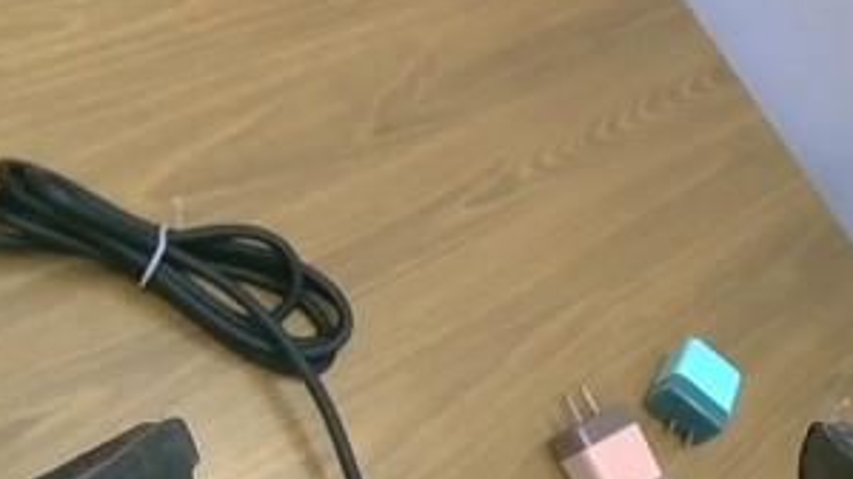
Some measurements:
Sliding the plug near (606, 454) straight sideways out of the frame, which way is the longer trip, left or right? Left.
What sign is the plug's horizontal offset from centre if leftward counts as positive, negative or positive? Negative.
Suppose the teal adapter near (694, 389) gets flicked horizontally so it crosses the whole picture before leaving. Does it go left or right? Left.
